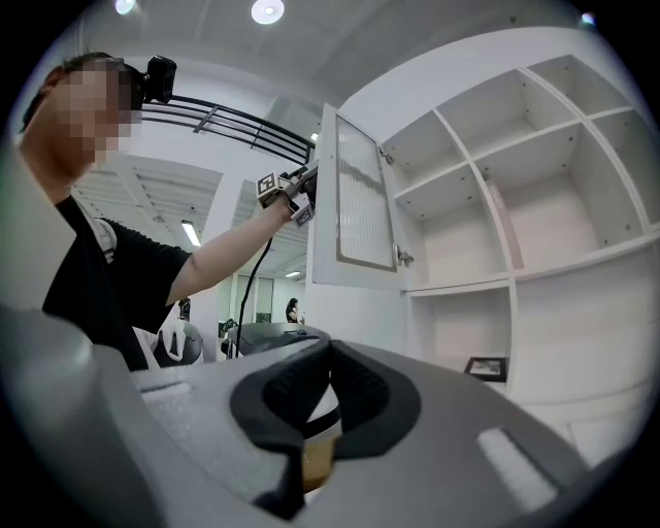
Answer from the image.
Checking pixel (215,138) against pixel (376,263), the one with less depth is pixel (376,263).
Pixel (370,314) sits 818 millimeters from the camera.
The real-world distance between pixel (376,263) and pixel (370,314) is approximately 535 millimeters.
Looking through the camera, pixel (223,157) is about 1221 millimeters away.
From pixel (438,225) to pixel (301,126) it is 3914 millimeters.
